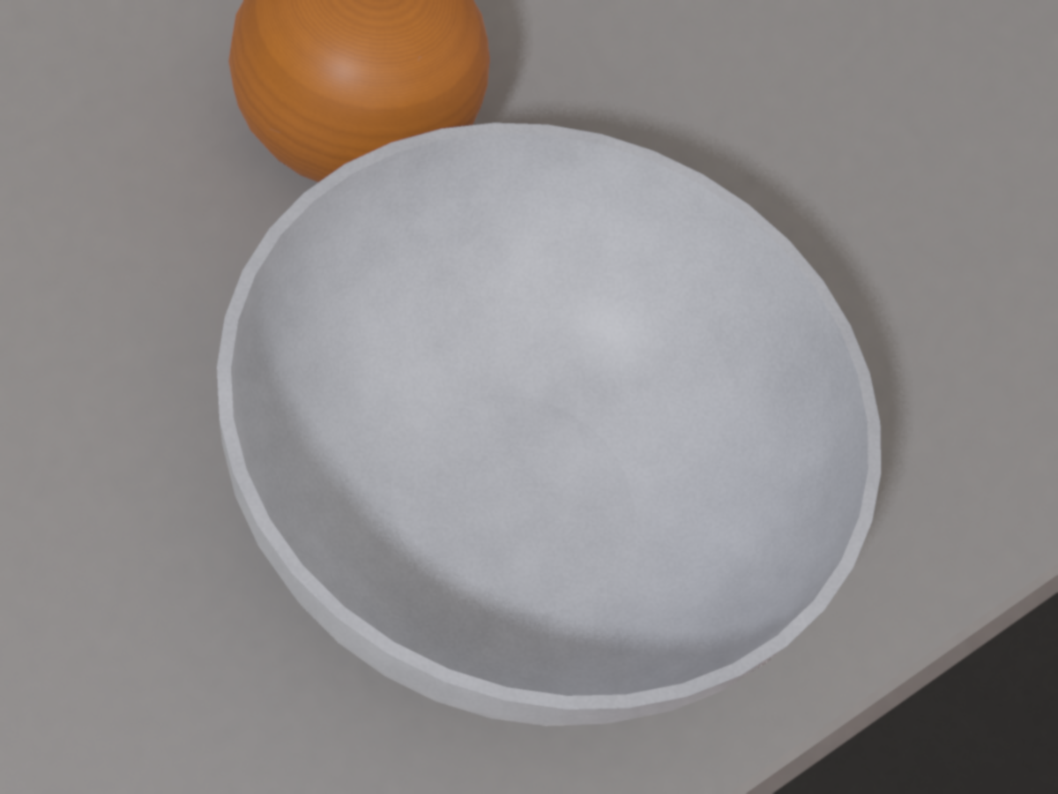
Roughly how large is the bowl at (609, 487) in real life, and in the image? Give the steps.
True size ≈ 15.0 cm
Opposite edges: (310, 188), (776, 654)
Apparent size = sqrt((776 - 310)^2 + (654 - 188)^2) = 659 px
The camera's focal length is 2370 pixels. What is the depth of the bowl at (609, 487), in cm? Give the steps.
Depth = focal length * true size / apparent size = 2370 * 15.0 / 659 = 53.9 cm
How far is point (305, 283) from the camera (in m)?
0.56
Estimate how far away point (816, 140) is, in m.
0.65
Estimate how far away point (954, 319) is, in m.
0.63
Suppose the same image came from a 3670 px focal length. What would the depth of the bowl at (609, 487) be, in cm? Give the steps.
Depth = focal length * true size / apparent size = 3670 * 15.0 / 659 = 83.5 cm
